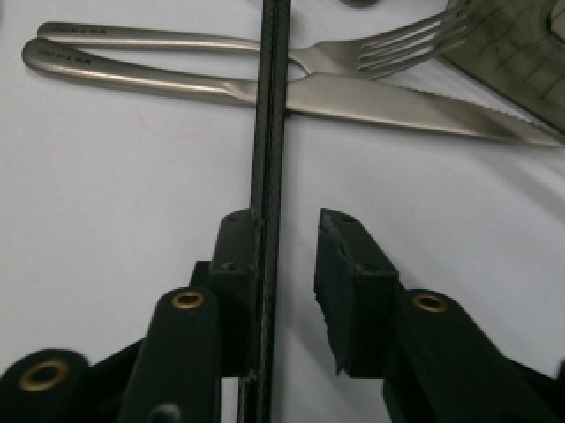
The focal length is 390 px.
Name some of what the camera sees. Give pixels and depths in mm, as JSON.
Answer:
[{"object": "chopsticks", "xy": [269, 133], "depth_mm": 149}]

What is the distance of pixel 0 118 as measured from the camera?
0.162 meters

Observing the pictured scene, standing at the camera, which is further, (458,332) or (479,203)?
(479,203)

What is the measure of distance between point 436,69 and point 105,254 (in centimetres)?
15.2

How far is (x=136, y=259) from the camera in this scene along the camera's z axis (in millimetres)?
133

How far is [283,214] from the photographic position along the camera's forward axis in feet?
0.452

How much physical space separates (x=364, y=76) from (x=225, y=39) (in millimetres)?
64

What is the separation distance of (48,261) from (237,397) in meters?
0.090

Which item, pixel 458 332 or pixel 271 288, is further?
pixel 271 288

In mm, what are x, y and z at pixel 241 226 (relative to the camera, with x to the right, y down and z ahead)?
(-10, 4, 91)

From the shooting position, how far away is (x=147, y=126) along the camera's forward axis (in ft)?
0.515

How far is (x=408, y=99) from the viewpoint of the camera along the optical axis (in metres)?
0.153

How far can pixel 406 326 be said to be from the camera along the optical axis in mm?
66

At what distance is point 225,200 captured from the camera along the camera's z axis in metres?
0.142

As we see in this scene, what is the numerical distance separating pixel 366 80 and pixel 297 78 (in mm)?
29

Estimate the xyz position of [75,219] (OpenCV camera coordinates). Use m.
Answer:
(-0.080, 0.003, 0.141)

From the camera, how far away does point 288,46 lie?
173 mm

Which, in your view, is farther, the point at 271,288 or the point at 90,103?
the point at 90,103
